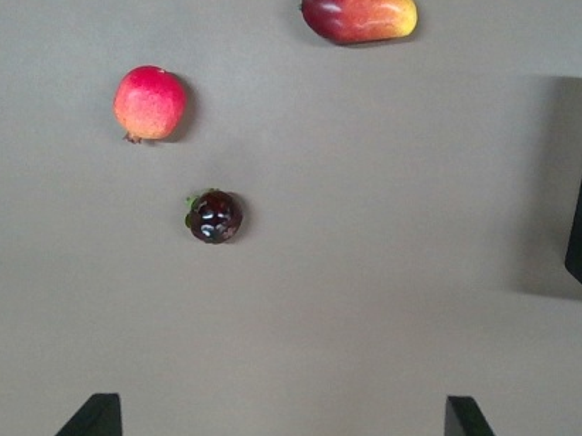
In camera coordinates, the spot at pixel 16,252 has a depth of 69.5 cm.
The segment joining the spot at pixel 174,30 and the spot at pixel 23,181 has a length of 26.2 cm.
Between the spot at pixel 176,324 and the spot at pixel 16,252, the distance is 21.8 cm.
From where the picture was taken, the spot at pixel 166,268 is about 67.8 cm away.
The vector from the spot at pixel 162,48 to the spot at pixel 166,268 has a length of 25.9 cm.
The spot at pixel 459,285 is at a depth of 64.3 cm.
Measured from the camera, the spot at pixel 176,324 is 68.8 cm away.
The camera sees the spot at pixel 162,48 at a depth of 63.6 cm.
